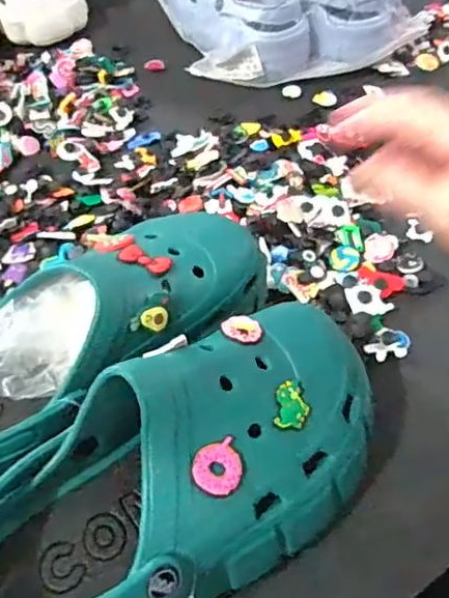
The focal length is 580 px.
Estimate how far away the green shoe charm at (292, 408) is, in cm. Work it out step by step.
Edge pixels: (292, 379), (292, 430)
True size ≈ 2.9 cm
Size in pixels = 430 - 379 = 51 px
Depth = focal length × true size / size in pixels = 580 × 2.9 / 51 = 33.0 cm
